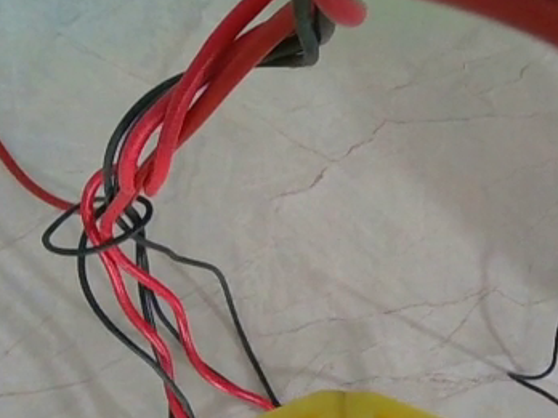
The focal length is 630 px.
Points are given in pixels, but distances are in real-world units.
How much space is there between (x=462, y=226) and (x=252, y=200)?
0.09m

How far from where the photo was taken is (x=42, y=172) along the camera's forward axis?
221 mm

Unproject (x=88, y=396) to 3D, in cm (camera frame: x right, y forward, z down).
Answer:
(-5.8, 20.1, 5.7)

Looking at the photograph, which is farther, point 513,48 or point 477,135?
point 513,48

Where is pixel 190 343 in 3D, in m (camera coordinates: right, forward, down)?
(-0.029, 0.214, 0.044)

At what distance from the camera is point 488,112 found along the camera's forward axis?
0.969 ft

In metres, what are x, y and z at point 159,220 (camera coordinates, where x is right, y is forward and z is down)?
(-0.042, 0.227, 0.004)

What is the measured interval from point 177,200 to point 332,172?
6.4 cm

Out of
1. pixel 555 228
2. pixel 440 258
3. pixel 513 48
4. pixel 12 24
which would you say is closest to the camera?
pixel 12 24

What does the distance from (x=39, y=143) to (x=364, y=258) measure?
125 millimetres

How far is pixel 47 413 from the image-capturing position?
19.6 cm

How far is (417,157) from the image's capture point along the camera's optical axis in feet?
0.89

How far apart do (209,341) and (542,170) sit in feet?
0.59

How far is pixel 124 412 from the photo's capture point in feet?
0.66

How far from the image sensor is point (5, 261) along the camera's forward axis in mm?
207

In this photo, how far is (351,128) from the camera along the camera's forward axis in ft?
0.88

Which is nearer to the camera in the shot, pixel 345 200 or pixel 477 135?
pixel 345 200

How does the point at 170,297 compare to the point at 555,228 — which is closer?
the point at 170,297

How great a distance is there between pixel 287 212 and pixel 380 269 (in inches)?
1.71

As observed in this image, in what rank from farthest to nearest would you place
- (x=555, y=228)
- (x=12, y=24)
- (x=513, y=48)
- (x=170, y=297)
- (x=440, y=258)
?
(x=513, y=48) > (x=555, y=228) > (x=440, y=258) > (x=12, y=24) > (x=170, y=297)

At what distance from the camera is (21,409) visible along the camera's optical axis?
0.20 m

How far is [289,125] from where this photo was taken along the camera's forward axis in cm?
25.8

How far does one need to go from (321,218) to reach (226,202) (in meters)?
0.04
